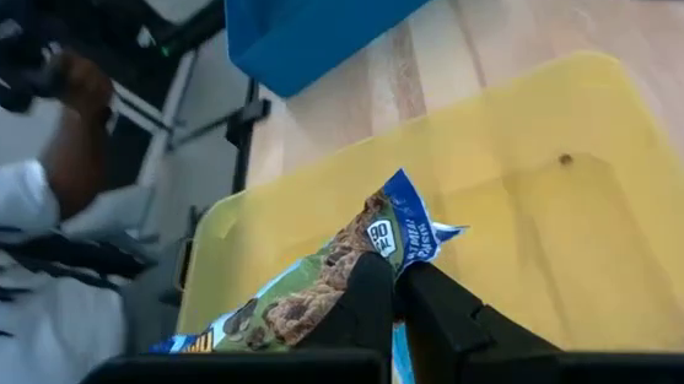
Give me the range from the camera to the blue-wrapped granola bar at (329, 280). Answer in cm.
10.1

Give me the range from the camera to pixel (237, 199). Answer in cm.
26.8

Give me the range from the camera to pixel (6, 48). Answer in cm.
47.4

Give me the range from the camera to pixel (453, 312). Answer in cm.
7.0

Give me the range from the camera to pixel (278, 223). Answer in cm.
28.8

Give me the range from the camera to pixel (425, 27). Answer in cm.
34.7

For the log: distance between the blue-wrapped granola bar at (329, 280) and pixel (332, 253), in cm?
0.8

